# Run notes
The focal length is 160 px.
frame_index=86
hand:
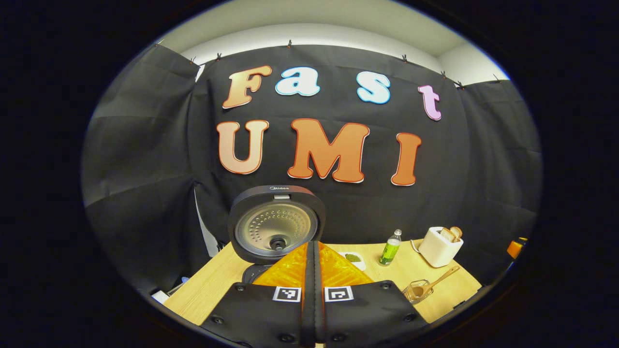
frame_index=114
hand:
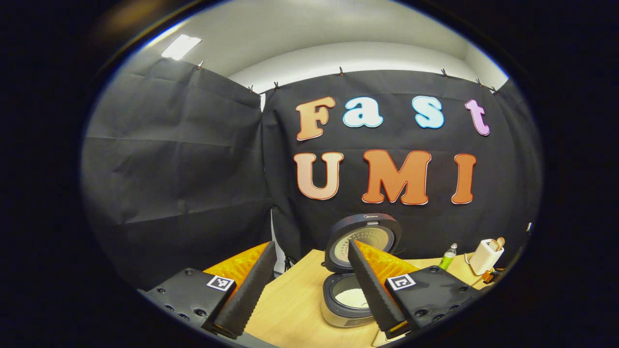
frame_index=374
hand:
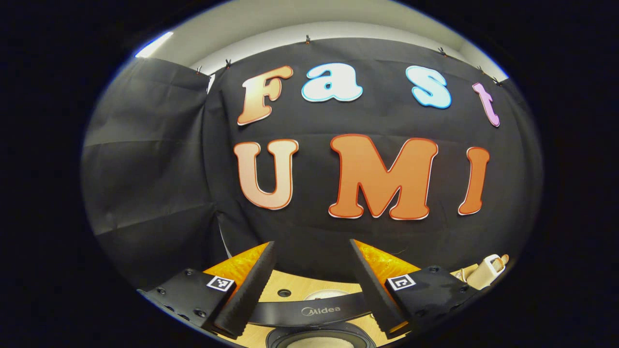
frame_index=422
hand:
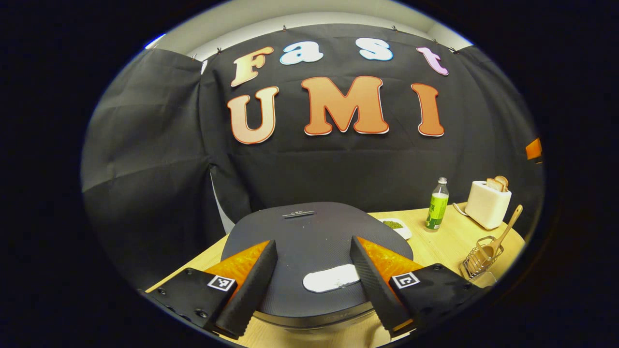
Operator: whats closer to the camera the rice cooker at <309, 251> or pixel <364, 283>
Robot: pixel <364, 283>
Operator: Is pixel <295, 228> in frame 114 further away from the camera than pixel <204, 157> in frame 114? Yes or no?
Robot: yes
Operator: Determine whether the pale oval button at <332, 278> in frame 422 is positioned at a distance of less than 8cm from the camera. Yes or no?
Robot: no
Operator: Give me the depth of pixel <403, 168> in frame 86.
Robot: About 68.3cm.
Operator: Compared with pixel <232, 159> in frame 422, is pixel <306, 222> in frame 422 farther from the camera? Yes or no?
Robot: no
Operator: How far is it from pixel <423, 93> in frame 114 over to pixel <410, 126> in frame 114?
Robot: approx 30.1cm
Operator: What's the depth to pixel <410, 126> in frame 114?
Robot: Somewhere near 66.6cm.
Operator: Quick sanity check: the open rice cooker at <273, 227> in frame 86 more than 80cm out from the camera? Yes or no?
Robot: no
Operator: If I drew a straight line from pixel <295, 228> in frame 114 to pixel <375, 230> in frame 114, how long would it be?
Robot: Around 90.1cm, point to point.
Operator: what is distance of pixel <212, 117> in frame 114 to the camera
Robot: About 71.1cm.
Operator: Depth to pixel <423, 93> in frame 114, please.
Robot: About 60.3cm.
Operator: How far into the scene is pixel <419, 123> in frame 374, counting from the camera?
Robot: About 39.9cm from the camera.
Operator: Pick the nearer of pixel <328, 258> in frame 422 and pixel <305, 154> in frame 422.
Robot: Pixel <328, 258> in frame 422 is nearer the lens.
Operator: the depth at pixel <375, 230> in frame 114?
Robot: Depth: 37.5cm.
